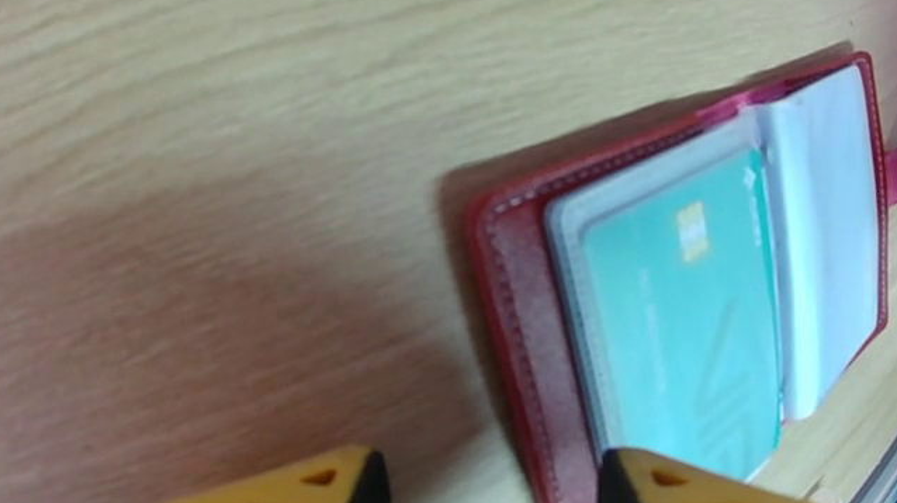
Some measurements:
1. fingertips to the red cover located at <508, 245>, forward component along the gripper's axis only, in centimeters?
2.3 cm
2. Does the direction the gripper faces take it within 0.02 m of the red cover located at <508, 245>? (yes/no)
no
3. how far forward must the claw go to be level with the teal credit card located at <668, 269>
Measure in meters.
0.031 m
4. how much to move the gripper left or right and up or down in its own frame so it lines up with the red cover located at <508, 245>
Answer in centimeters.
right 0.2 cm, up 3.1 cm
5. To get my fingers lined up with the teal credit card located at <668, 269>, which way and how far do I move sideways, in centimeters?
right 3.3 cm
